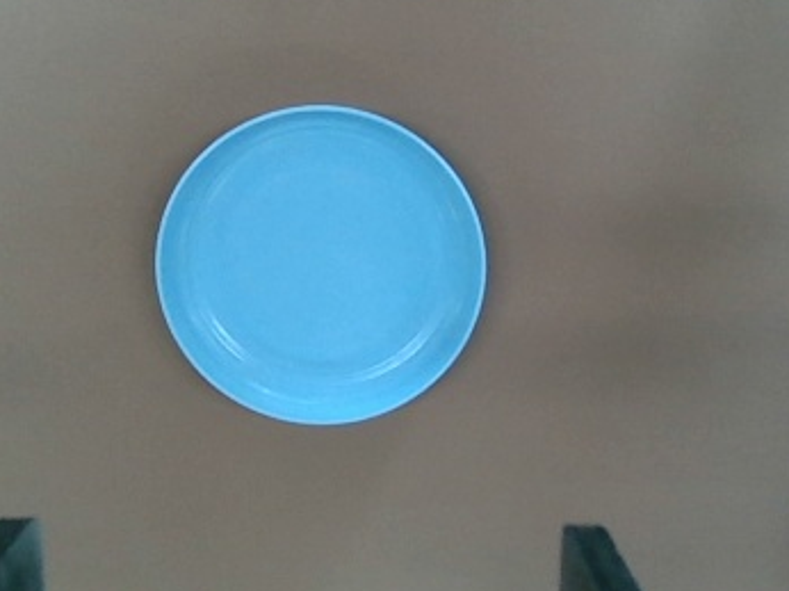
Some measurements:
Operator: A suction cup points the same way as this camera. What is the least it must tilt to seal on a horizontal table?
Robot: approx. 16 degrees
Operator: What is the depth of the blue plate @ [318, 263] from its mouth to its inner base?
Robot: approx. 1.2cm
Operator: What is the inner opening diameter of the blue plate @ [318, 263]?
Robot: approx. 18.5cm
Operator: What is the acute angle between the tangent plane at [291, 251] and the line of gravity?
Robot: approx. 89 degrees
